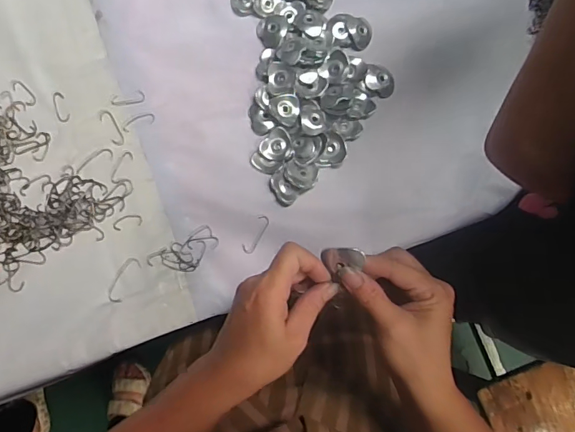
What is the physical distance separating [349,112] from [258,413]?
0.325 metres

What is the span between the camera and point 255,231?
18.74 inches

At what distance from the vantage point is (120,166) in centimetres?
47.1

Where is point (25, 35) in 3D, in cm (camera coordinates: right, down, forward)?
(-29.4, -20.1, 48.0)

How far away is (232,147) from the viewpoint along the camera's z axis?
48.5 centimetres

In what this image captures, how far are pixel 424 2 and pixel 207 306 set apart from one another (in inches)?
16.66

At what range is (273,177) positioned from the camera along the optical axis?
48.2cm

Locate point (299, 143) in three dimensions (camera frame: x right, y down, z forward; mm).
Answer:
(11, -78, 484)

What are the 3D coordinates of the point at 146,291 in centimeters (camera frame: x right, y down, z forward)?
(-15.1, 8.0, 45.2)

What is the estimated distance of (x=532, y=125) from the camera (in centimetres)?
24.8

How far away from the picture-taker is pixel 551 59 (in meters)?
0.242

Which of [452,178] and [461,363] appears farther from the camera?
[461,363]

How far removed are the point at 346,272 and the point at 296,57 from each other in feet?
0.869

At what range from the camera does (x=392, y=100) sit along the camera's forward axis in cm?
51.4

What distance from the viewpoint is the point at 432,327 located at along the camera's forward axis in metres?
0.325

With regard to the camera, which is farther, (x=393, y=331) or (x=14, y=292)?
(x=14, y=292)

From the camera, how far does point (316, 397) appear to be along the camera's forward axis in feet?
1.433

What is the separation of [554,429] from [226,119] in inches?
24.73

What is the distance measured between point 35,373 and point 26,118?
0.895ft

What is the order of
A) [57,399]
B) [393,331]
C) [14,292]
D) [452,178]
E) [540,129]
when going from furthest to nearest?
1. [57,399]
2. [452,178]
3. [14,292]
4. [393,331]
5. [540,129]

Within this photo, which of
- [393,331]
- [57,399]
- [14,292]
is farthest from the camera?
[57,399]

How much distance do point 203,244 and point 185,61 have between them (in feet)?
0.683

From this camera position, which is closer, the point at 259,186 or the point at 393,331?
the point at 393,331
